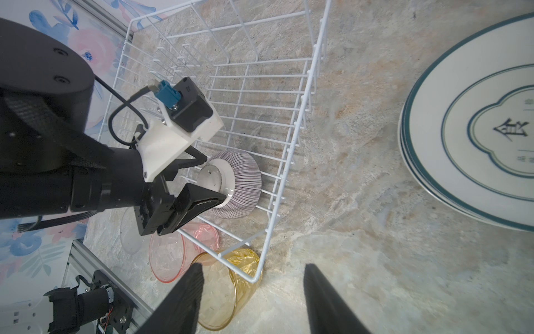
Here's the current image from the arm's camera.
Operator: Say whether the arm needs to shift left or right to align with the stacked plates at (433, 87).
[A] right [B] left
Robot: [A] right
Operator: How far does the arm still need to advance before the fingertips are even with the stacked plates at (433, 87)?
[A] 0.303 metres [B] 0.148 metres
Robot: [B] 0.148 metres
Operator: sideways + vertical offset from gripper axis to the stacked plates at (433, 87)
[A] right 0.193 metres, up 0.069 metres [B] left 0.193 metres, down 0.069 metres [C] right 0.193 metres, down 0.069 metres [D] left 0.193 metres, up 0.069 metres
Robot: [A] right 0.193 metres, up 0.069 metres
